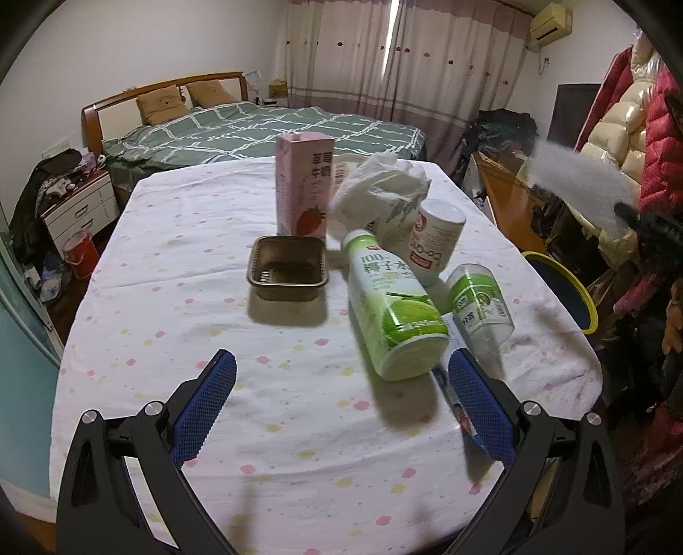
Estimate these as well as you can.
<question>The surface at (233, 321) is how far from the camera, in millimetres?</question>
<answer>Depth: 220 millimetres.</answer>
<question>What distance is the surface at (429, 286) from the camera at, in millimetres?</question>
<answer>Close to 282 millimetres.</answer>
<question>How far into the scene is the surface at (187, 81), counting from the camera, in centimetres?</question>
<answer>It's roughly 166.8 centimetres from the lens.</answer>
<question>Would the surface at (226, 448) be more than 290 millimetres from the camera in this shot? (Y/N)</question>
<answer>N</answer>
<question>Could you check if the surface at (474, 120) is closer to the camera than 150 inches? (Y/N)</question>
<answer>Y</answer>
